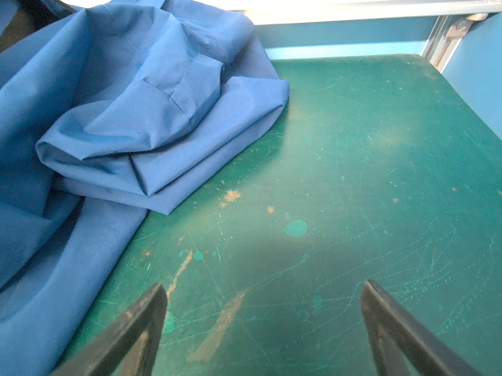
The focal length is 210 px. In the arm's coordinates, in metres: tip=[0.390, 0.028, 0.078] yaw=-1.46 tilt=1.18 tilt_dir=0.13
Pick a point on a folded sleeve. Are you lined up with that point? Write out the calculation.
Folded sleeve: at (157, 136)
Where the gripper would land, going straight down: (259, 321)
Error right in the image ≈ -0.094 m
Error up in the image ≈ 0.135 m
Image right, in the arm's axes = (cos(yaw), sin(yaw)) = (cos(-1.46), sin(-1.46)) = (0.111, -0.994)
Image up, in the arm's axes = (-sin(yaw), cos(yaw)) = (0.994, 0.111)
Move = error right × image right + error up × image up = -0.094 × (0.111, -0.994) + 0.135 × (0.994, 0.111) = (0.124, 0.108) m
New position = tip + move = (0.390, 0.028) + (0.124, 0.108) = (0.514, 0.136) m
Distance to move = √(0.124² + 0.108²) = 0.164 m
Lined up (within 0.02 m)? 0.164 ≥ 0.02, so no
